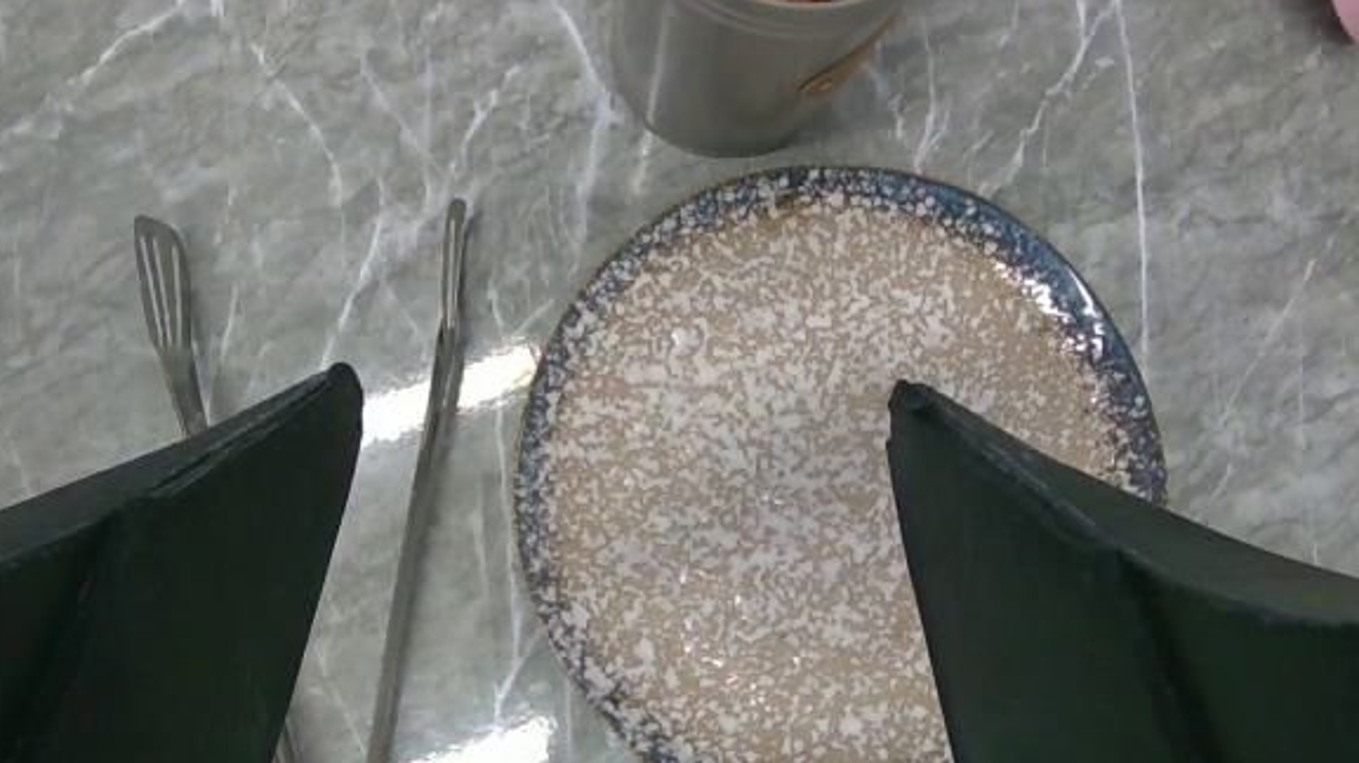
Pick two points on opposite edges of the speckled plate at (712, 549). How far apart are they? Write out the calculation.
True span ~ 26.9 cm
Opposite edges: (642, 758), (989, 205)
Apparent span = sqrt((989 - 642)**2 + (758 - 205)**2) = 653 px
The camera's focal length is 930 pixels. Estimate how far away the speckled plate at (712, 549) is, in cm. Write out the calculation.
Depth = focal length * true span / apparent span = 930 * 26.9 / 653 = 38.3 cm
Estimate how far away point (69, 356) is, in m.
0.39
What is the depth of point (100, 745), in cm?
8.2
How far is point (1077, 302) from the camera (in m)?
0.40
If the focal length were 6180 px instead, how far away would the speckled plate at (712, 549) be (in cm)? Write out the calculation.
Depth = focal length * true span / apparent span = 6180 * 26.9 / 653 = 254.6 cm
